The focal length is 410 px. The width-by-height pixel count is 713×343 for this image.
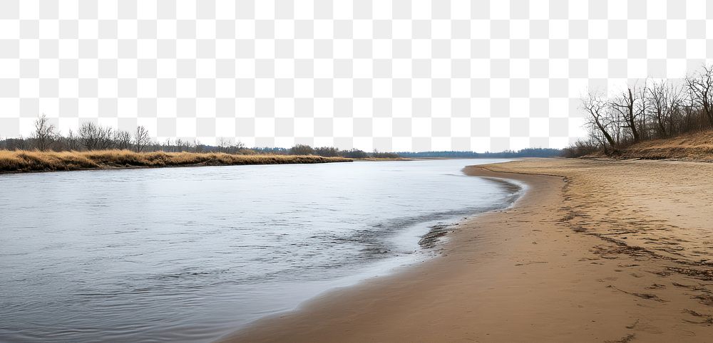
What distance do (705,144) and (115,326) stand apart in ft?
155

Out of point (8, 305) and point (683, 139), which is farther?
point (683, 139)

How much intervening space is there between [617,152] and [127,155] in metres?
66.1

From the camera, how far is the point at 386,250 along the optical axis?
24.7ft

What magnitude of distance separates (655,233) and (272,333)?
6762 mm

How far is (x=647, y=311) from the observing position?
3545 millimetres

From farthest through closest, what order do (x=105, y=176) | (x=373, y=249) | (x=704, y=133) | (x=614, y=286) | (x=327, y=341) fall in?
(x=704, y=133) → (x=105, y=176) → (x=373, y=249) → (x=614, y=286) → (x=327, y=341)

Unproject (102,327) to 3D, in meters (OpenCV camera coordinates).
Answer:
(-2.36, 1.46, 3.81)

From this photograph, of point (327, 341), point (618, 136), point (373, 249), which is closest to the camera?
point (327, 341)

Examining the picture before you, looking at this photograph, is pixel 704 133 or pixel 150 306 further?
pixel 704 133

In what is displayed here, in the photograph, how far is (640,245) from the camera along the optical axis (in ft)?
20.3

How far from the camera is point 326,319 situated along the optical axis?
389cm

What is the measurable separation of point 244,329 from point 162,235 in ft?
19.5

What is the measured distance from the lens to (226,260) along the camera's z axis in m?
6.61

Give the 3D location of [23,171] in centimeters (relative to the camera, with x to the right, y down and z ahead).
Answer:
(-2984, 3, 3666)

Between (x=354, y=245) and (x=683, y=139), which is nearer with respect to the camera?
(x=354, y=245)

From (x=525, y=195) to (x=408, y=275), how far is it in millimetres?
12814

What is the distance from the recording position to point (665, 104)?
2441 inches

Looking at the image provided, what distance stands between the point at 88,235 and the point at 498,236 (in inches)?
332

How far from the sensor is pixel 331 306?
4293 mm

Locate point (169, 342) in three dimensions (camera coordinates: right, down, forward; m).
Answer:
(-1.59, 1.45, 3.47)

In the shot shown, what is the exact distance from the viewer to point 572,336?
313 cm

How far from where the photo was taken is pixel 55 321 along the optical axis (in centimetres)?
398
